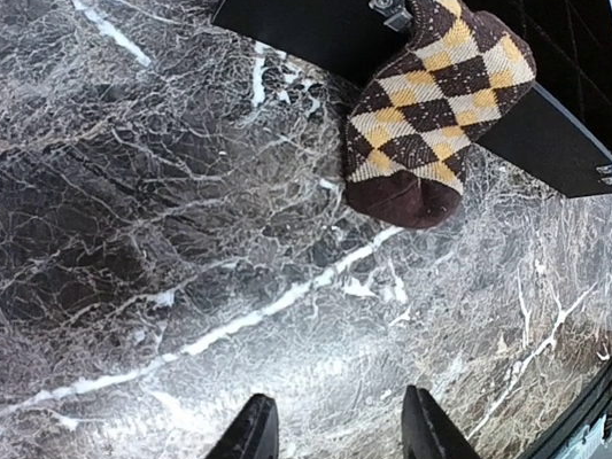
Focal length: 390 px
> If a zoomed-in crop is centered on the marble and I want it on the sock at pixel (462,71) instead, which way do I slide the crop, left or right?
Right
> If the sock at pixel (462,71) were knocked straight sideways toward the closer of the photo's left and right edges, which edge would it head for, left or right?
Right
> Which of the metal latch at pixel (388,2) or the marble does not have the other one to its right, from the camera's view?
The metal latch
